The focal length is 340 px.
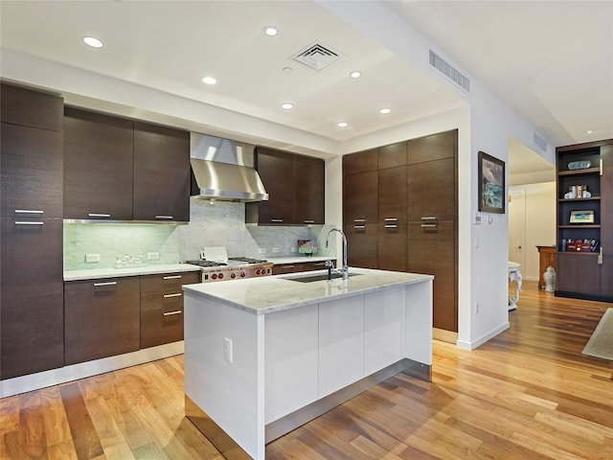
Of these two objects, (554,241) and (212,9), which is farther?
(554,241)

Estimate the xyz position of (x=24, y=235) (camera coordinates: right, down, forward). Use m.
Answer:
(-2.20, 0.04, 2.67)

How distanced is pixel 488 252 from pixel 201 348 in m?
3.37

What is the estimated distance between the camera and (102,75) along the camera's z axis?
2975mm

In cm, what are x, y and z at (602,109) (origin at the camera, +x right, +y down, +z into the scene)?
(393, -160, 454)

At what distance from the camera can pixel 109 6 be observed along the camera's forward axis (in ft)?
6.86

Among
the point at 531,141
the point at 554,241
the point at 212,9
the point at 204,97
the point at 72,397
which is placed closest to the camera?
the point at 212,9

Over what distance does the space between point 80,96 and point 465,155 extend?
3.72 meters

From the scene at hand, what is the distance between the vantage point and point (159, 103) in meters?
3.32

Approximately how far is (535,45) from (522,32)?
31cm

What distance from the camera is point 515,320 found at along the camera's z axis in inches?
191

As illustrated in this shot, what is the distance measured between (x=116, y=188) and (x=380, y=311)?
2.73m

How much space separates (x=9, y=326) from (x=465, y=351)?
13.6 ft

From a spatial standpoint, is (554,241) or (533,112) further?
(554,241)

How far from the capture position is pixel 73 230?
3.36m

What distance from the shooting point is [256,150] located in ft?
14.9

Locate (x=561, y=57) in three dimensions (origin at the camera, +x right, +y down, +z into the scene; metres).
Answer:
(2.36, -1.60, 3.16)

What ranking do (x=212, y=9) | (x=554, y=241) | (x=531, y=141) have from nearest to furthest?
(x=212, y=9) < (x=531, y=141) < (x=554, y=241)

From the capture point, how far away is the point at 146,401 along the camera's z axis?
2.57 m

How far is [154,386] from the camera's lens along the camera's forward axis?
9.25 ft

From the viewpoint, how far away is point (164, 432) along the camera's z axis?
2.16m

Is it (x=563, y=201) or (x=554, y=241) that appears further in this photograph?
(x=554, y=241)

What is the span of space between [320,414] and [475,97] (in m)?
3.46
